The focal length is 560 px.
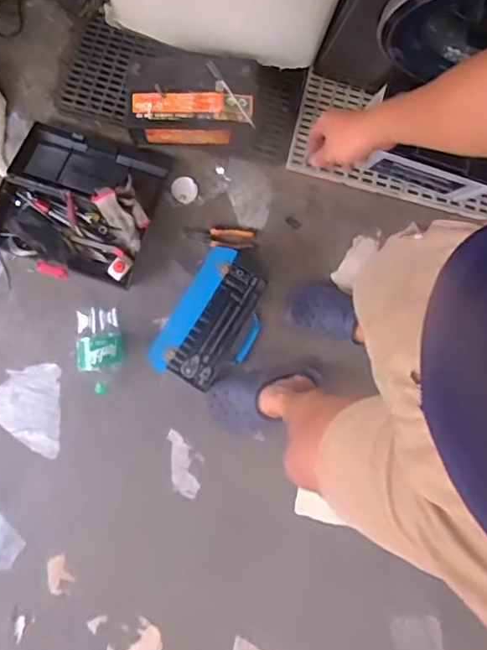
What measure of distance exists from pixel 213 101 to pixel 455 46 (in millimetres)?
521

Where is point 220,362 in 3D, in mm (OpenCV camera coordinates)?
(-56, 61, 1381)

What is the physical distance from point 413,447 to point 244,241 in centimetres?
81.3

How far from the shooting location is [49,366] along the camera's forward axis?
1.37 meters

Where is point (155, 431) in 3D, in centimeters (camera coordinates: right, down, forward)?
(-20.6, 21.2, 139.4)

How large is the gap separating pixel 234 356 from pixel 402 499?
2.427 feet

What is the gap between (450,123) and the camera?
0.50 m

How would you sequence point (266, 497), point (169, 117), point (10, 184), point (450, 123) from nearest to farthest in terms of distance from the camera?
point (450, 123)
point (169, 117)
point (10, 184)
point (266, 497)

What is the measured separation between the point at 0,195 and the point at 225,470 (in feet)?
2.70

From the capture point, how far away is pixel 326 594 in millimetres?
1446

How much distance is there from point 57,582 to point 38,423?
32.3cm

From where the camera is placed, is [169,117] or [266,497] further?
[266,497]

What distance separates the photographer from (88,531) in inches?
55.28

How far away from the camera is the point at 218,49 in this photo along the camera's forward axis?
1.28 m

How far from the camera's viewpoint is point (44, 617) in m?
1.42

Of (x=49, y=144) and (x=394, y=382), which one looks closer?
(x=394, y=382)

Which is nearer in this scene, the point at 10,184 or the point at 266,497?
the point at 10,184

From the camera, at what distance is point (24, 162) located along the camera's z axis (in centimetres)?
132.8

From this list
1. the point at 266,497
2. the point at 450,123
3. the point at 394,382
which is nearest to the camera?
the point at 450,123

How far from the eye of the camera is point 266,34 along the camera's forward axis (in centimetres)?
121.2

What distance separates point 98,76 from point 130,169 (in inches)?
11.09

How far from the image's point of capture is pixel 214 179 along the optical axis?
4.429ft

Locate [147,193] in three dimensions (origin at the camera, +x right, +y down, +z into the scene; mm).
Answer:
(-234, -330, 1316)
